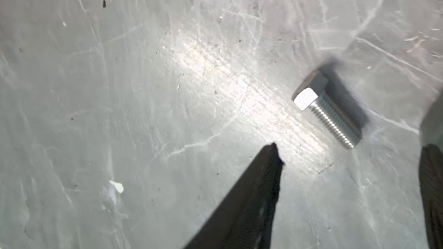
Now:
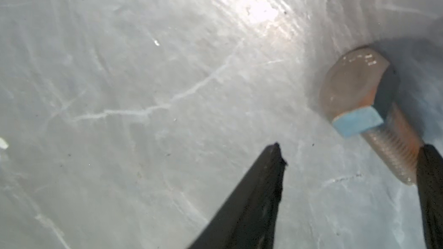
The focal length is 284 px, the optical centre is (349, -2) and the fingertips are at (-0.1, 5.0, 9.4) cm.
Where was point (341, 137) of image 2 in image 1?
[314, 135]
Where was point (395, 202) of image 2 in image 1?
[358, 185]
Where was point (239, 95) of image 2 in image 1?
[256, 117]
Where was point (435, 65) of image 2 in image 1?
[351, 75]
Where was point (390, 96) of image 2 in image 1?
[325, 90]
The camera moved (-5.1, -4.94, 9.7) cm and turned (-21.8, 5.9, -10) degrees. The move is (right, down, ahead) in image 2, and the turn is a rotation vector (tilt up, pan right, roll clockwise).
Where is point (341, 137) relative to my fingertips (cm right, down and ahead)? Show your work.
Match in image 1: (314, 135)
Lens distortion: small
Corrected for the turn = (314, 135) rotated by (21.8, -5.9, 10) degrees = (276, 10)
Shift in y = 10 − 137 = -127 px
Pixels from centre = 10 − (-2) = 12 px
Depth = (focal length × move down − pixels from centre × move ahead) / shift = (284 × (-4.94) − 12 × 9.7) / (-127) = (-1402.96 − 116.4) / (-127) = -1519.36 / (-127) = 12.0 cm
Right of the camera ≈ -0.4 cm
Down from the camera ≈ 5.5 cm
From the fingertips = (right, down, depth) − fingertips = (-0.4, 5.5, 12.0) − (-0.1, 5.0, 9.4) = (-0.3, 0.5, 2.6) cm
Is that point where the fingertips would close? no
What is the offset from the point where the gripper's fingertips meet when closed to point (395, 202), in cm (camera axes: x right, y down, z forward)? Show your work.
Match in image 1: (358, 185)
Lens distortion: small
Corrected for the turn = (358, 185) rotated by (21.8, -5.9, 10) degrees = (310, 54)
Shift in y = 54 − 202 = -148 px
Pixels from centre = 54 − (-2) = 56 px
Depth = (focal length × move down − pixels from centre × move ahead) / shift = (284 × (-4.94) − 56 × 9.7) / (-148) = (-1402.96 − 543.2) / (-148) = -1946.16 / (-148) = 13.1 cm
Right of the camera ≈ 2.1 cm
Down from the camera ≈ 8.8 cm
From the fingertips = (right, down, depth) − fingertips = (2.1, 8.8, 13.1) − (-0.1, 5.0, 9.4) = (2.2, 3.8, 3.7) cm
Is that point where the fingertips would close? no
